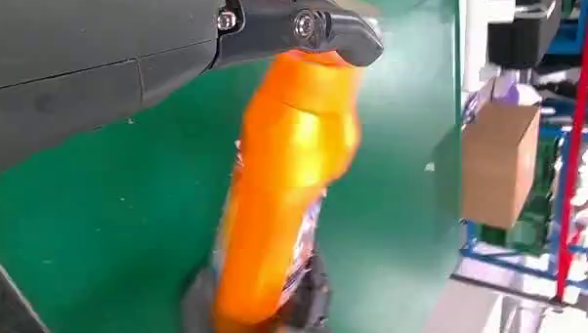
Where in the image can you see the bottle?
[280, 186]

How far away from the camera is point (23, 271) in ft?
0.869

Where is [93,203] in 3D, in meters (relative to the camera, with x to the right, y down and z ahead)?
(-0.146, 0.027, 0.297)

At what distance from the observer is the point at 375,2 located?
0.568 metres

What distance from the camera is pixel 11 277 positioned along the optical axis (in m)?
0.259

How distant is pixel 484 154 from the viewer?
94.4 centimetres

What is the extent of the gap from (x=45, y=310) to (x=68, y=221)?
0.205 feet

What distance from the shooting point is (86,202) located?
29.3 centimetres

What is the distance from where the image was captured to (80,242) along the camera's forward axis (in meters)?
0.294

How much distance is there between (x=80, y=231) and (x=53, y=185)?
0.041 m

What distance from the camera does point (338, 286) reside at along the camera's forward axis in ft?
1.978

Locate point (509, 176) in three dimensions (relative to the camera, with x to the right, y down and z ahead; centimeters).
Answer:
(47.3, 2.1, 94.2)

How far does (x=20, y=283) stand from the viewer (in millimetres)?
264
